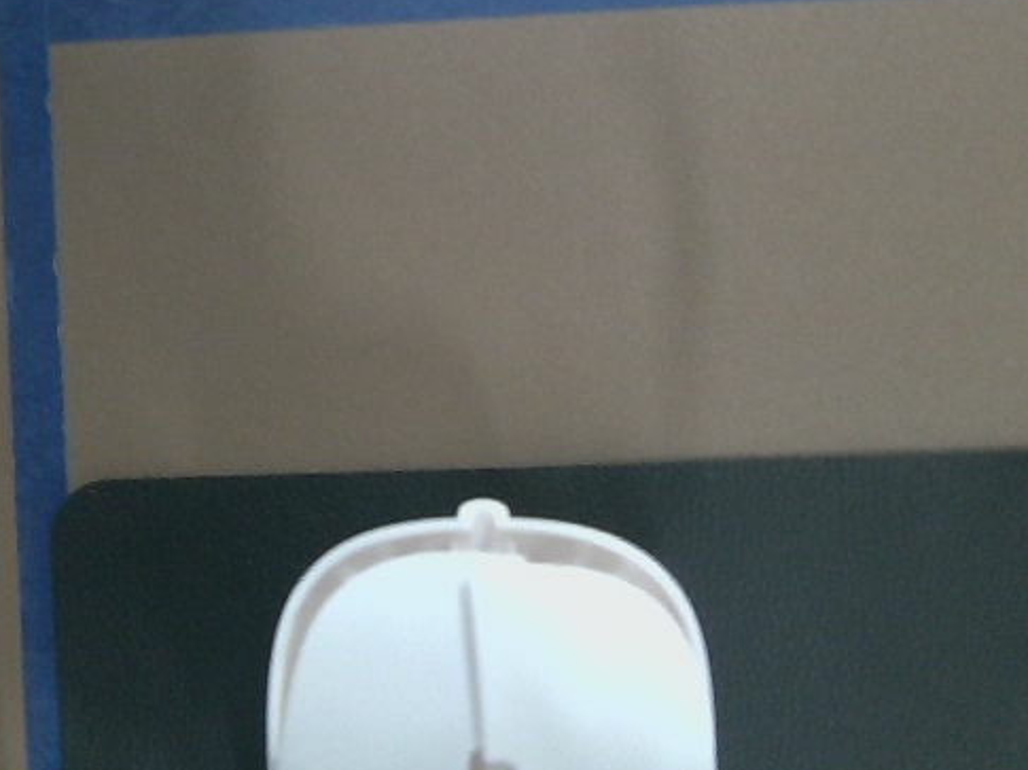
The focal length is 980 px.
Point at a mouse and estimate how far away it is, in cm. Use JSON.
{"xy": [488, 690], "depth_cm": 13.9}
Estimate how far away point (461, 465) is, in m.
0.183
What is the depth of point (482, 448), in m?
0.183
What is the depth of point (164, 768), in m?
0.186
